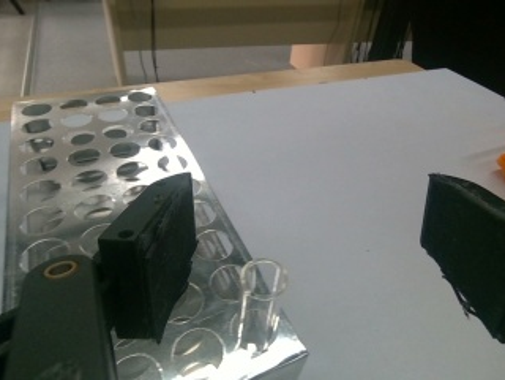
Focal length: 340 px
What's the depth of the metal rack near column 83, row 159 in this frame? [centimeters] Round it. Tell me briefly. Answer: That's 21 centimeters.
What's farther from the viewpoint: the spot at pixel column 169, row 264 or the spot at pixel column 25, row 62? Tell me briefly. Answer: the spot at pixel column 25, row 62
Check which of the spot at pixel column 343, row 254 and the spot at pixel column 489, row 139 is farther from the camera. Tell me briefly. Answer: The spot at pixel column 489, row 139 is farther.
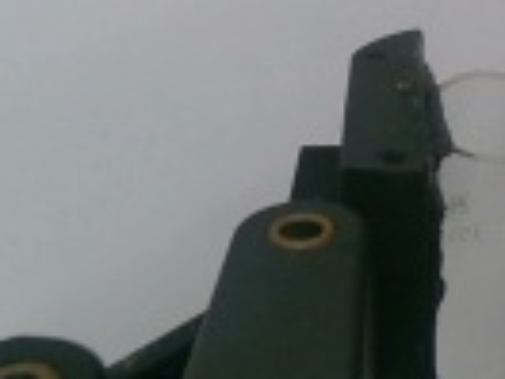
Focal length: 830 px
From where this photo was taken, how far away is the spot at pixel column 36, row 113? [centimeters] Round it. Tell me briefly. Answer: Roughly 31 centimeters from the viewpoint.
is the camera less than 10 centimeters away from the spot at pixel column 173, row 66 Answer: No
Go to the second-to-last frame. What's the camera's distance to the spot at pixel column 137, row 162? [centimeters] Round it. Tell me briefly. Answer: It's 21 centimeters away.
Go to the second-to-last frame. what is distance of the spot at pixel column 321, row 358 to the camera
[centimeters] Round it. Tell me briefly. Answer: It's roughly 20 centimeters from the lens.
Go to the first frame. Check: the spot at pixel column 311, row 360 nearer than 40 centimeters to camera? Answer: Yes
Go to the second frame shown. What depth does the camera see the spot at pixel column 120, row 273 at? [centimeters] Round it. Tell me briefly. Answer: That's 27 centimeters.
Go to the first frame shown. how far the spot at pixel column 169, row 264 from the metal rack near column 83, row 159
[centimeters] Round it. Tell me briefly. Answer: Around 16 centimeters, point to point.
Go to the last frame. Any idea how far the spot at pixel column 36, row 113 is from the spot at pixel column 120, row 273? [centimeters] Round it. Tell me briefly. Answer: Looks like 8 centimeters.
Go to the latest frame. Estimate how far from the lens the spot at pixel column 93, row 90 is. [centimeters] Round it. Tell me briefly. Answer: I'd estimate 32 centimeters.
